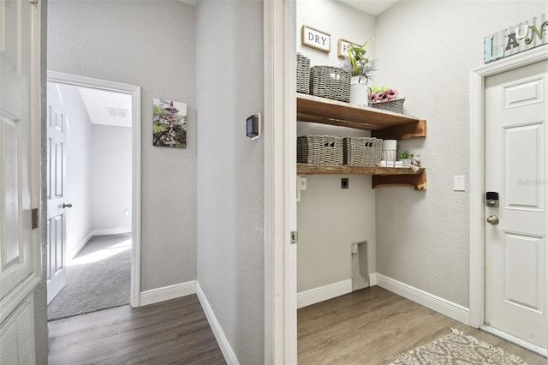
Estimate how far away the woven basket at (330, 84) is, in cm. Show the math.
Edge pixels: (309, 84), (350, 84)
Real size: about 31.2 cm
Size in pixels = 350 - 309 = 41 px
Focal length: about 250 px
Distance = focal length * real size / size in pixels = 250 * 31.2 / 41 = 190.2 cm
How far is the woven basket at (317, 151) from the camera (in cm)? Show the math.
Edge pixels: (296, 149), (343, 149)
Real size: about 34.5 cm
Size in pixels = 343 - 296 = 47 px
Distance = focal length * real size / size in pixels = 250 * 34.5 / 47 = 183.5 cm
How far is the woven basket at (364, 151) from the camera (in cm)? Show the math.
Edge pixels: (343, 151), (381, 151)
Real size: about 31.6 cm
Size in pixels = 381 - 343 = 38 px
Distance = focal length * real size / size in pixels = 250 * 31.6 / 38 = 207.9 cm
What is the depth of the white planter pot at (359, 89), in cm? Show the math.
Edge pixels: (360, 75), (358, 105)
Real size: about 24.7 cm
Size in pixels = sqrt((360 - 358)^2 + (105 - 75)^2) = 30 px
Distance = focal length * real size / size in pixels = 250 * 24.7 / 30 = 205.8 cm
